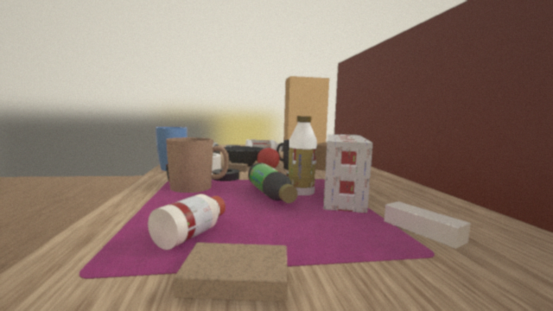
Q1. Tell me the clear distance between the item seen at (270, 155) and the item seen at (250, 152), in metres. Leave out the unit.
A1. 0.008

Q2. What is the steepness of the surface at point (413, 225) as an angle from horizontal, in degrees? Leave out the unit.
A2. 90

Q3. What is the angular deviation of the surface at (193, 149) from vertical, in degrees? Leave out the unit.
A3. 2

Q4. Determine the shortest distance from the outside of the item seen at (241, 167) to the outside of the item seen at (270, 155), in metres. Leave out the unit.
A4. 0.033

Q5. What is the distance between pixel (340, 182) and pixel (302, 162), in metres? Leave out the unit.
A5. 0.107

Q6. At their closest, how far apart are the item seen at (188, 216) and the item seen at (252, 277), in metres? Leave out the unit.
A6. 0.026

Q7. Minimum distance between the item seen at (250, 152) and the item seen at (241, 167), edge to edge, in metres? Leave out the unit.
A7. 0.029

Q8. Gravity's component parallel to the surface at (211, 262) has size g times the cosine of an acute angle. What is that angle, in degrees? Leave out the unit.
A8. 90

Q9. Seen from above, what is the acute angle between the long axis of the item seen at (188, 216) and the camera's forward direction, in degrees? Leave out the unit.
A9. 27

